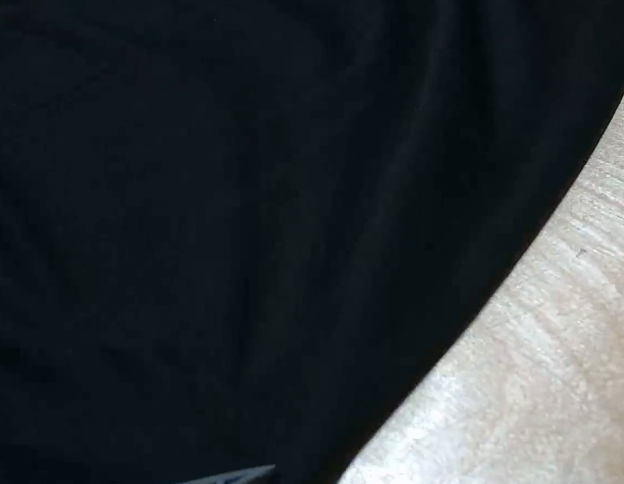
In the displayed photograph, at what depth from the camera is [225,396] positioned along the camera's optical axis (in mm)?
145

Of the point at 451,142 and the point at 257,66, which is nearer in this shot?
the point at 451,142

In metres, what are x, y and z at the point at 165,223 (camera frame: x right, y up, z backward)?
(-0.051, 0.007, -0.201)

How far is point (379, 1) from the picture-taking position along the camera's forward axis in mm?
298

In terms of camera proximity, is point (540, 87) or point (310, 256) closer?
point (310, 256)

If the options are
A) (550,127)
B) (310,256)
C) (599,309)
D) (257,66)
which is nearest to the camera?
(599,309)

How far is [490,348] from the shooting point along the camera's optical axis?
0.138m

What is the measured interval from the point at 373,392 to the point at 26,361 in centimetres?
10.6

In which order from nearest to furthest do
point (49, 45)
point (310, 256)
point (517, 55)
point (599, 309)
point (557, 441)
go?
1. point (557, 441)
2. point (599, 309)
3. point (310, 256)
4. point (517, 55)
5. point (49, 45)

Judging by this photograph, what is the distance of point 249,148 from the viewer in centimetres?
22.2

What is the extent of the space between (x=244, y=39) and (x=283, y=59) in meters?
0.034

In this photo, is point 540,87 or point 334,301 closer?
point 334,301

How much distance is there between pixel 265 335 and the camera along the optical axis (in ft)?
0.513

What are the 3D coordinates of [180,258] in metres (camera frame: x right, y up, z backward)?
(-0.043, -0.005, -0.187)

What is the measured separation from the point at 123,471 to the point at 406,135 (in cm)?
14.8

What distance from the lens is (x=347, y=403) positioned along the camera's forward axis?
136 millimetres

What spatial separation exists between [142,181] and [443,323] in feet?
0.437

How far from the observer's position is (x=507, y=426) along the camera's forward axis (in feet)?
0.399

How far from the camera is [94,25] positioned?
0.346 metres

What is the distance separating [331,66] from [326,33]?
0.036 meters

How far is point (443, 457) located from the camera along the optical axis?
0.394ft

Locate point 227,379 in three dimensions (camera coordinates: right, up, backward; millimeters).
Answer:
(-24, -37, -149)

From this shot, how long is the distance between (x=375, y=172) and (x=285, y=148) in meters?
0.040
